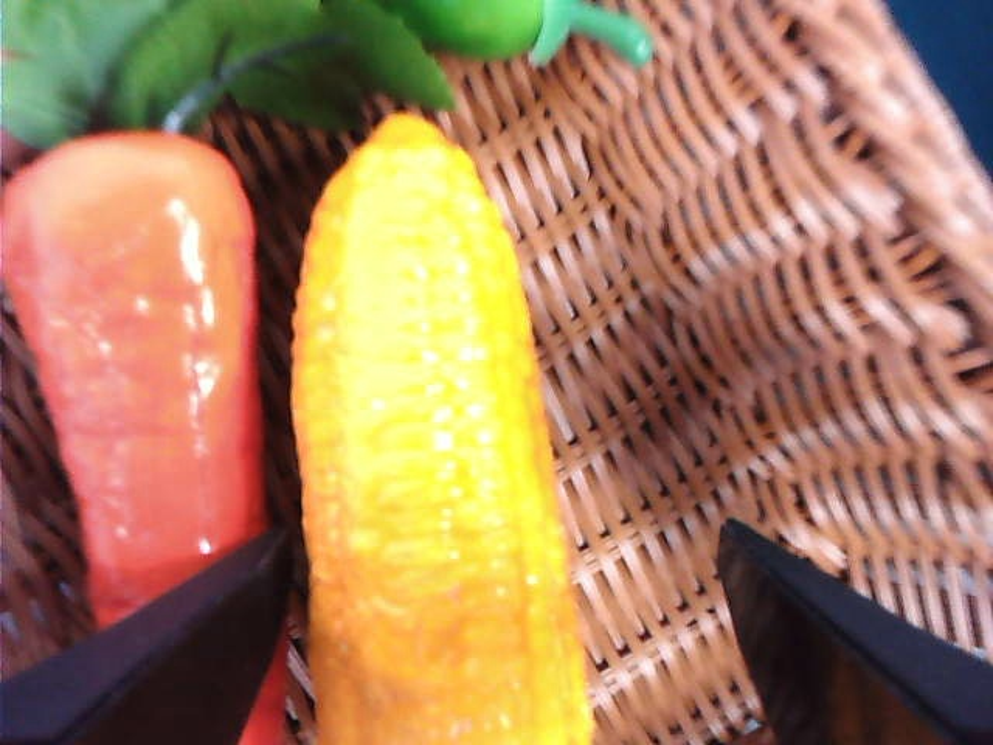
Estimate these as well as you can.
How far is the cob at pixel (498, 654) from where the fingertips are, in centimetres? 2.0 centimetres
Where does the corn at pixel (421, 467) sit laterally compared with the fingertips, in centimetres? left: 1.5 centimetres
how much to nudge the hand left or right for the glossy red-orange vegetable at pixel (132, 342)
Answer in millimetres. left: 62 millimetres
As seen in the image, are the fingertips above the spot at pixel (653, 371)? no
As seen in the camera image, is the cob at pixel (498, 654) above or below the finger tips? below
